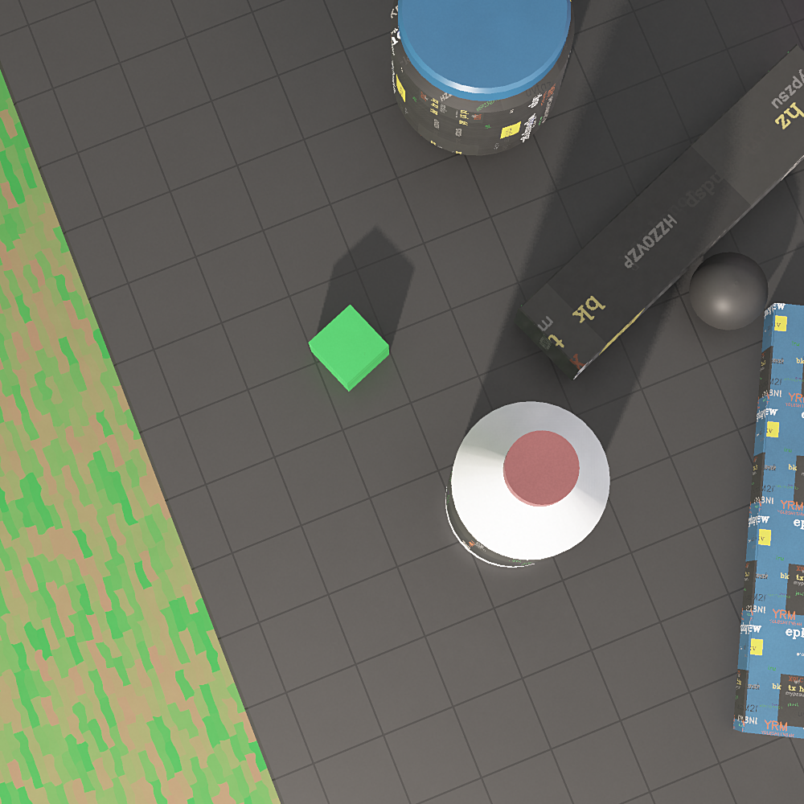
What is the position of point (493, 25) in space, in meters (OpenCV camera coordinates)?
(0.043, -0.178, 0.765)

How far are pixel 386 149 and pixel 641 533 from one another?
242 mm

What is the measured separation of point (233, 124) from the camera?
2.826 feet

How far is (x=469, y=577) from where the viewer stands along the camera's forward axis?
0.830 meters

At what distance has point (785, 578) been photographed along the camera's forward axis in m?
0.806

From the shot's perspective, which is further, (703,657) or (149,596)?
(149,596)

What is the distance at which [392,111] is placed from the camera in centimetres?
86.2

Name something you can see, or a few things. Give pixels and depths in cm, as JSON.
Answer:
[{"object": "ball", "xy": [728, 290], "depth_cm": 80.9}, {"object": "bottle", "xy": [527, 484], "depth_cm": 64.8}]

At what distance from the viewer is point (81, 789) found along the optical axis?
1676 millimetres

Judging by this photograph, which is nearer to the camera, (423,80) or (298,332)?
(423,80)

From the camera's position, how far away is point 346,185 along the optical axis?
85.7 centimetres

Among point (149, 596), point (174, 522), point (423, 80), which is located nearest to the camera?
point (423, 80)

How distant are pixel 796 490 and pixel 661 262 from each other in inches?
5.24

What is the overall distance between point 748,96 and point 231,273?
282mm

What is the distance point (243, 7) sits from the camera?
34.24 inches

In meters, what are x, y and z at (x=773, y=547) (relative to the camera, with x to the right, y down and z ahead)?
(0.186, 0.073, 0.808)

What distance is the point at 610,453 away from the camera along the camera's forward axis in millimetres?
838

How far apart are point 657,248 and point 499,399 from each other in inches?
4.42
